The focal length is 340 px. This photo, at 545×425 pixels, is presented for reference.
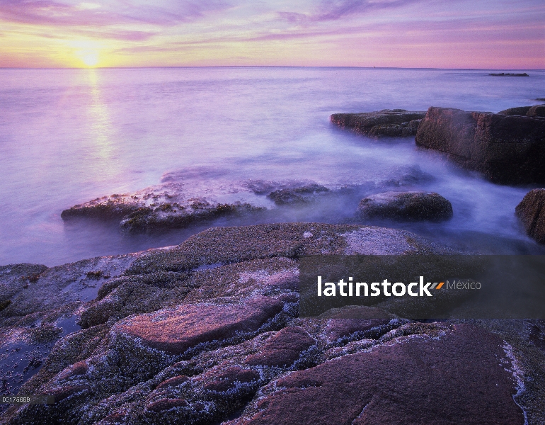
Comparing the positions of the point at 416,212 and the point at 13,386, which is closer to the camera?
the point at 13,386

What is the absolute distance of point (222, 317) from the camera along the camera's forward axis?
3.10 meters

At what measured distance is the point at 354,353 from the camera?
263 centimetres

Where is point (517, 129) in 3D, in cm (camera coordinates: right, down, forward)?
(550, -187, 773)

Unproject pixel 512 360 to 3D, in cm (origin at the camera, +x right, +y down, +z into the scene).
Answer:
(184, 114, 264)

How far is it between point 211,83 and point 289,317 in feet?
162

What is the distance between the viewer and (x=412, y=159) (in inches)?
405

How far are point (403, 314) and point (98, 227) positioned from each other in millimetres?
5579

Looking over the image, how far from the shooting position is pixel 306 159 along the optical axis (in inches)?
434

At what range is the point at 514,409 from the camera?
2.19 metres

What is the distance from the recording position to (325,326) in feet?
9.84

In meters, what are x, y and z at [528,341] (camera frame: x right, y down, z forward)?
(2.40, 1.21, 3.22)

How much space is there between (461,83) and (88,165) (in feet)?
146

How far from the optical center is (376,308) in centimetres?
335

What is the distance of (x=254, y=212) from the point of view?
22.7ft

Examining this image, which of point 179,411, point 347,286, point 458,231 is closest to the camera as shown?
point 179,411

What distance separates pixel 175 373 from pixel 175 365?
7cm

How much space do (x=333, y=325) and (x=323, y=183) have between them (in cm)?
580

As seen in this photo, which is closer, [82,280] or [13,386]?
[13,386]

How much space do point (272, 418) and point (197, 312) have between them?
1374mm

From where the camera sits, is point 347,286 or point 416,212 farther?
point 416,212

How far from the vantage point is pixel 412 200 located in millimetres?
6480

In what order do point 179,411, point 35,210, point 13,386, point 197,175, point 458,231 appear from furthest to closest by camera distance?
1. point 197,175
2. point 35,210
3. point 458,231
4. point 13,386
5. point 179,411
